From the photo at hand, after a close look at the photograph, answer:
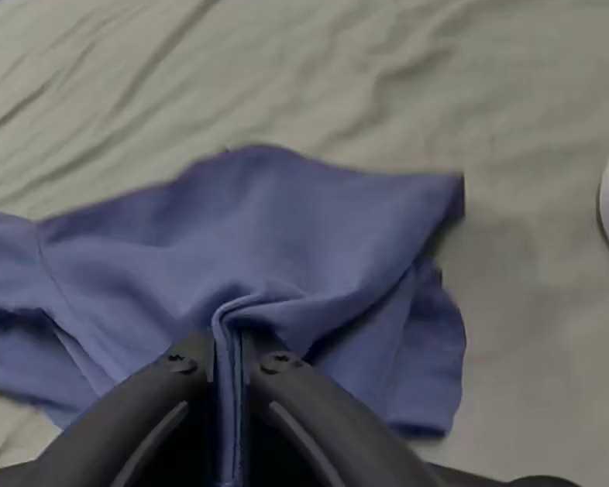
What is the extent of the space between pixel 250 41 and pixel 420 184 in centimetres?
25.1

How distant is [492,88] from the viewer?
0.251m

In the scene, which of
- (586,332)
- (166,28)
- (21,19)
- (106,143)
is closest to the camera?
(586,332)

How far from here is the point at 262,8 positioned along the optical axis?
39.9cm

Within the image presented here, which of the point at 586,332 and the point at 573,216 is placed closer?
the point at 586,332

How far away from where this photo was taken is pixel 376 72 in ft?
0.954

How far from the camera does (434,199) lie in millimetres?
192

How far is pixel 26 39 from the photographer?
0.634 metres

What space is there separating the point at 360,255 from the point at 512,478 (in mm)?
107

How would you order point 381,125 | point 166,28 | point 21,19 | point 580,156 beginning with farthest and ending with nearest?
point 21,19
point 166,28
point 381,125
point 580,156

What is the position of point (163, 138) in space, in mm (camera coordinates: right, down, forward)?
(-107, -79, 318)

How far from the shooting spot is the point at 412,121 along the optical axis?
25.7 centimetres

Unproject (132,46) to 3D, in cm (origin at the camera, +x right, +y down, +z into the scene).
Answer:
(-19.4, -22.2, 44.0)

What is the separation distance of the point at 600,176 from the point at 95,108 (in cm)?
41.6

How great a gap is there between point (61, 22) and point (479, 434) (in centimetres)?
80.8

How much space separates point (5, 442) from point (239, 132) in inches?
9.95

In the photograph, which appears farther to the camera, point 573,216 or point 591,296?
point 573,216

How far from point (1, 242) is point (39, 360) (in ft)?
0.248

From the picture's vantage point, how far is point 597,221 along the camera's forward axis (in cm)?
18.6

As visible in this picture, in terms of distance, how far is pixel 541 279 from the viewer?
18.3 cm

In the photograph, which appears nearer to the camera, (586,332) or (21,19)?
(586,332)

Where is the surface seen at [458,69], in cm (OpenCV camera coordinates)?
(10.6, -11.0, 26.8)

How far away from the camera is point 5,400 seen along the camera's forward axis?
21.5 centimetres
